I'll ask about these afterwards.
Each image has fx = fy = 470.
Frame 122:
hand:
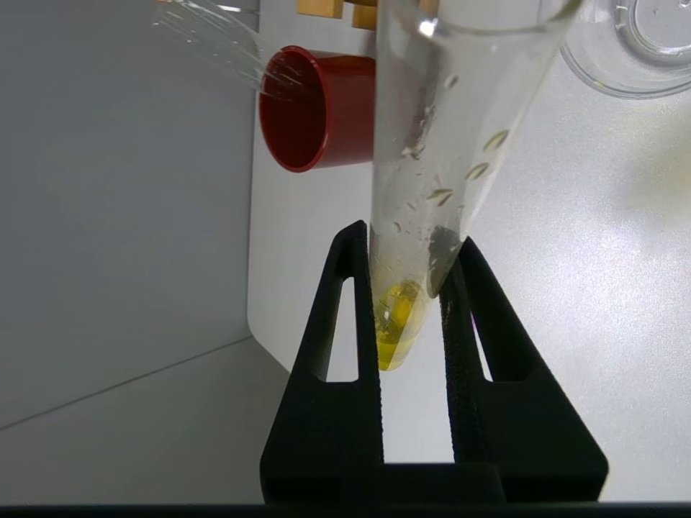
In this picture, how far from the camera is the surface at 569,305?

Depth: 28.9 cm.

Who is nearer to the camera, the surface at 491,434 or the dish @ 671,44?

The surface at 491,434, I think.

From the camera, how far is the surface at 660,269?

Looks like 24.5 cm.

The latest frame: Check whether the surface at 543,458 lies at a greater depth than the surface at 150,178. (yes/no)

no

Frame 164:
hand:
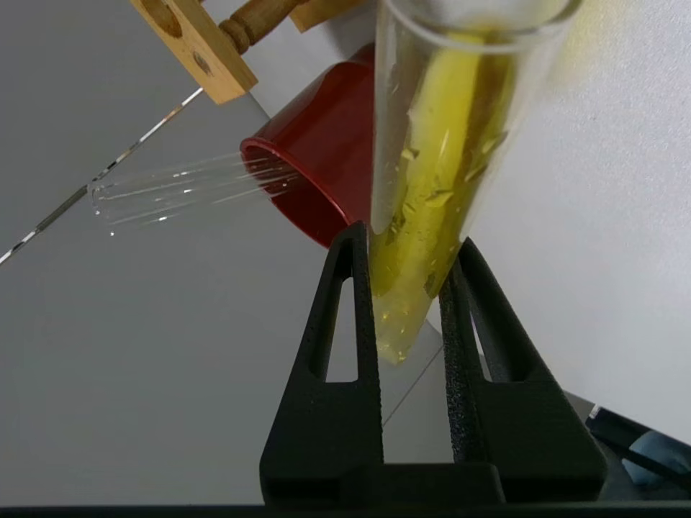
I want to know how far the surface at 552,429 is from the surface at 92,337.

The distance is about 39.4 cm.

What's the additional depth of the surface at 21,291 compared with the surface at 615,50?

That's about 18.9 cm.

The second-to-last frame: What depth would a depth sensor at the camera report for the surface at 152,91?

Its depth is about 43.7 cm.

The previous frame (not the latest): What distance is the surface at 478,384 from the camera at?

About 7.9 cm.

